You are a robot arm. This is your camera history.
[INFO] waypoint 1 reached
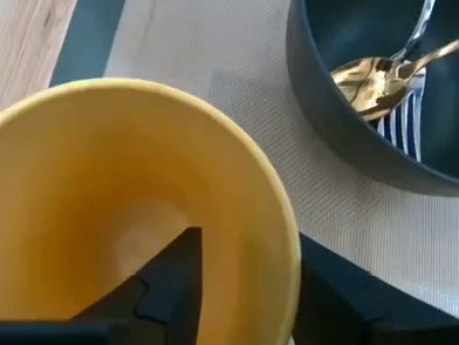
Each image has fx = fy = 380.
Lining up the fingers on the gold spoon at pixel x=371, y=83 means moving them 7.9 cm to the right and 3.5 cm up.
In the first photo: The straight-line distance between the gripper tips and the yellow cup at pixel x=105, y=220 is 6.5 cm.
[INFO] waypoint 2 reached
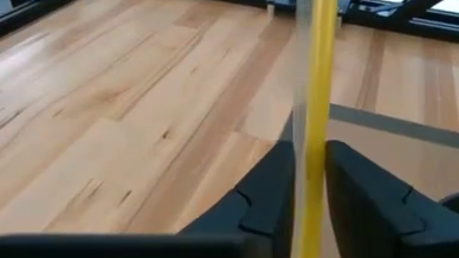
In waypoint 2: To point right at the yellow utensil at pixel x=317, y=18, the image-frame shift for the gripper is up.
